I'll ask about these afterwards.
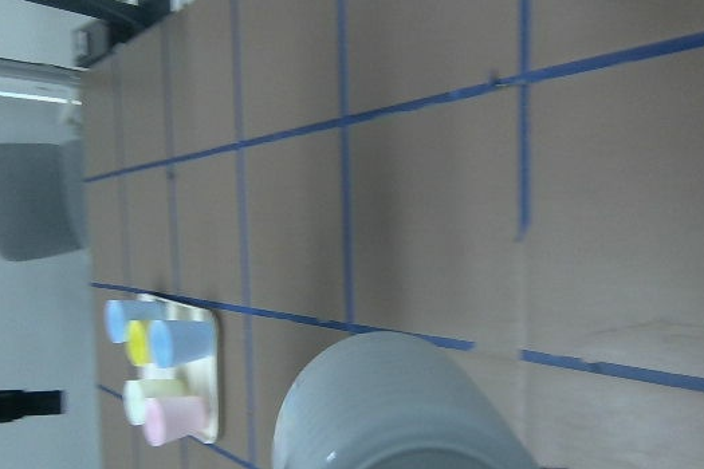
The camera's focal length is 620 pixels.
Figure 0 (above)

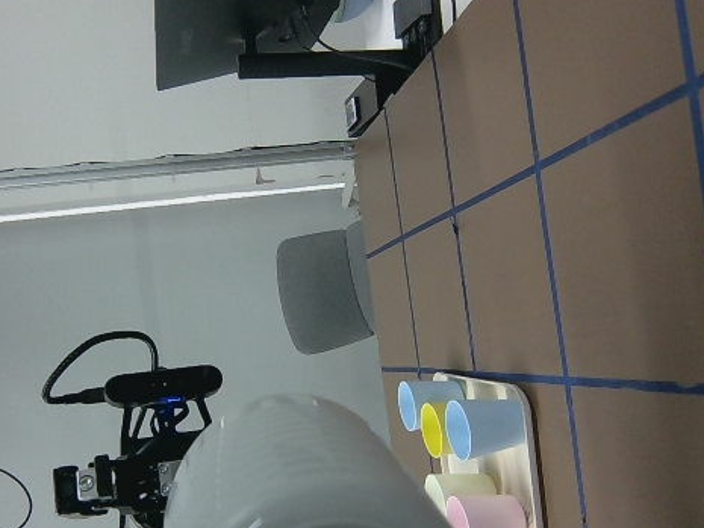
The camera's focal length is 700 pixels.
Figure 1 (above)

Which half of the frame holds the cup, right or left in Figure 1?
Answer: Right.
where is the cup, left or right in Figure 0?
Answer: Left.
